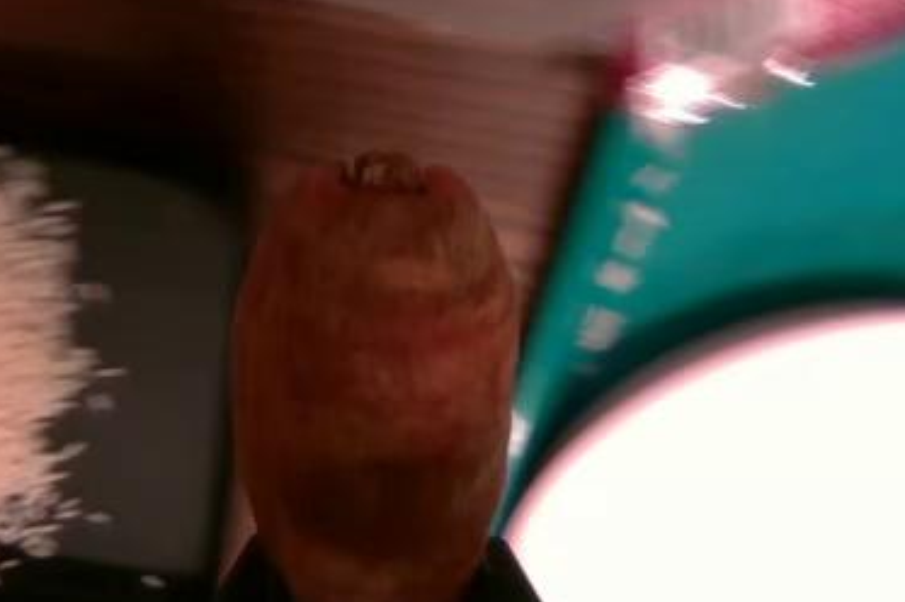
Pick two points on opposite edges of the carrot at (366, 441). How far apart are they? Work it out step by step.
True size ≈ 2.7 cm
Edges: (236, 441), (505, 441)
Size in pixels = 505 - 236 = 269 px
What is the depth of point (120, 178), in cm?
18.7
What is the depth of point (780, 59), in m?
0.156
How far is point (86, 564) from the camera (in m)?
0.254
